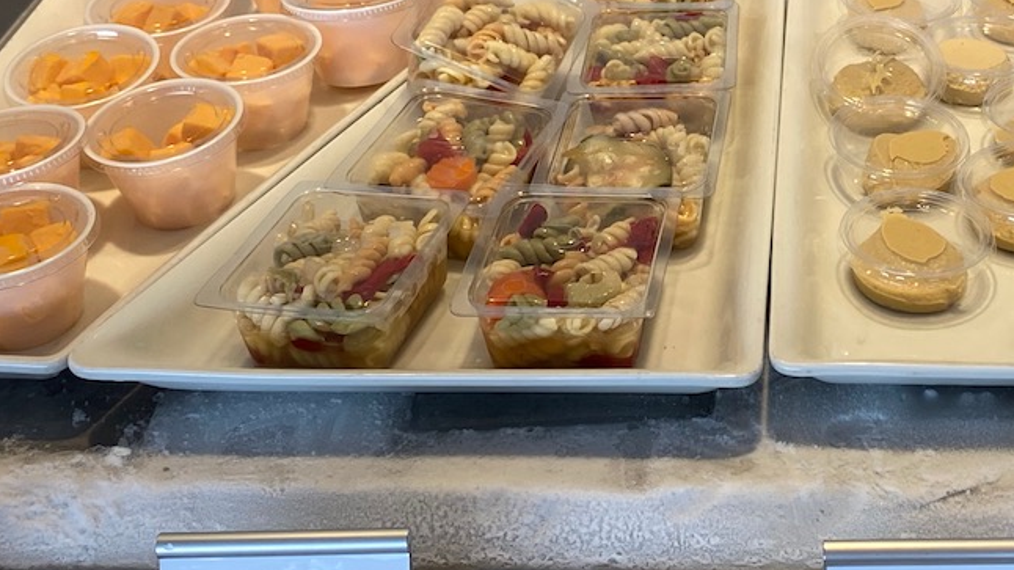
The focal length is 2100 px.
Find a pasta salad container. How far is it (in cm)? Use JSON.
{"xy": [338, 278], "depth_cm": 83.3}
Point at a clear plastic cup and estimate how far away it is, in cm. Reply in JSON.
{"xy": [19, 283], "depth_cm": 83.3}
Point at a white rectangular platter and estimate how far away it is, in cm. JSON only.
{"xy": [126, 255], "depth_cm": 91.6}
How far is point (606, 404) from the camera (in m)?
0.834
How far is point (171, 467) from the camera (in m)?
0.806
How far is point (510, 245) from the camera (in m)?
0.863
